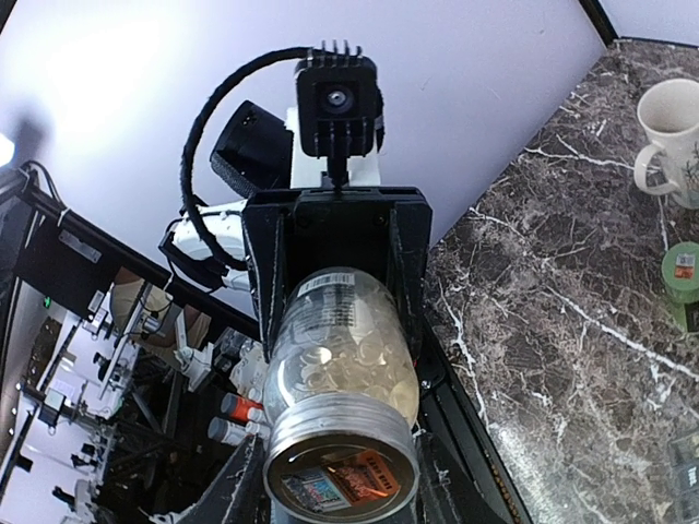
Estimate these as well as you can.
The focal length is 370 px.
The distance between the camera and the pills at <350, 366> comes out to 109 mm.
The distance between the camera and point <464, 227> comes out to 661 mm.
From the viewpoint of this photo, point <214, 115> is 573 mm away.
Comparing how far point <393, 438> and point <318, 154> are from the camera, the nearer is point <393, 438>.
Point <332, 70> sits 141 mm from the camera.
